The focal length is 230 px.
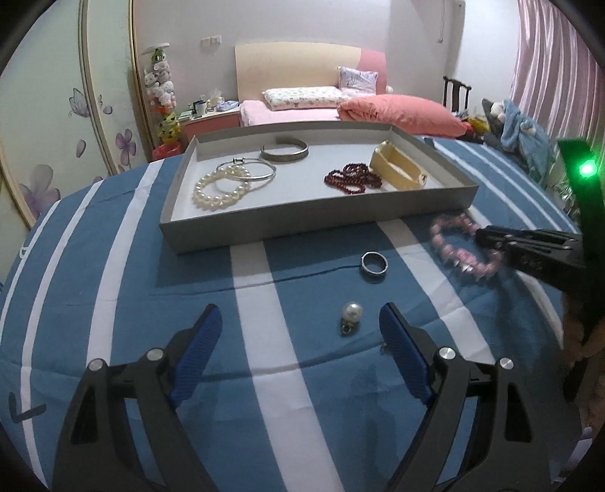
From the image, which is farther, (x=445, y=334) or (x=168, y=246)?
(x=168, y=246)

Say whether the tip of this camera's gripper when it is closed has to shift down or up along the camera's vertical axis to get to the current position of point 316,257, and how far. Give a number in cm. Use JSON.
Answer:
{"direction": "up", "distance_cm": 2.7}

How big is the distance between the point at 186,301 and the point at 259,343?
6.1cm

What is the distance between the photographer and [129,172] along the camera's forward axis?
0.29 metres

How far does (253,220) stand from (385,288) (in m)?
0.11

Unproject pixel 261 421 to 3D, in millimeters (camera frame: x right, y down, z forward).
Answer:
(-21, 92, 97)

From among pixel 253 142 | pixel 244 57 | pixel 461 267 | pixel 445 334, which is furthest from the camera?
pixel 244 57

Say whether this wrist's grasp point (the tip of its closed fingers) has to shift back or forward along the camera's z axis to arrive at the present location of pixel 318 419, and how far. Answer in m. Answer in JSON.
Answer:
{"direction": "back", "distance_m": 0.032}

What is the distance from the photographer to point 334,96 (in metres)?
1.53

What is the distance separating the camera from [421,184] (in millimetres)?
218

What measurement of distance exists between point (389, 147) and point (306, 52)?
80.86 inches

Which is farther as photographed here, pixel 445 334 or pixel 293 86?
pixel 293 86

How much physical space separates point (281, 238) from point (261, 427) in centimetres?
14.0

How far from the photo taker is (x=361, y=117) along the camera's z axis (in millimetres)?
1190

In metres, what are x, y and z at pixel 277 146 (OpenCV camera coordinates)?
(-0.035, -0.146, 0.315)

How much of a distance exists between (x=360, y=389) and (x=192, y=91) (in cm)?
226.4

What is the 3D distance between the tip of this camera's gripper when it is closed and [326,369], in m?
0.04

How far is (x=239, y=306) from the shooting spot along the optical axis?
14.6cm

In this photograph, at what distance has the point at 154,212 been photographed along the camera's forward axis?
0.21 m

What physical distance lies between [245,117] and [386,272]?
1670 millimetres

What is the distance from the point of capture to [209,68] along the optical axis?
1.45 meters

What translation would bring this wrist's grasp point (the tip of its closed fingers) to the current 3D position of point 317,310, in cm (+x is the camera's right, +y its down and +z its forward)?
(1.0, 0.6, 1.5)

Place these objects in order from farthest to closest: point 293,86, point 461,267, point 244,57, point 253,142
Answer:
point 293,86, point 244,57, point 253,142, point 461,267

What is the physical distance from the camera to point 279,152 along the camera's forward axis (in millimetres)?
303

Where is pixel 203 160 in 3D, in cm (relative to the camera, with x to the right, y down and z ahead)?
(-13.9, -12.2, 29.2)

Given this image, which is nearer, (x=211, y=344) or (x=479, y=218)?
(x=211, y=344)

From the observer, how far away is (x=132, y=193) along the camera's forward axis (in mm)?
245
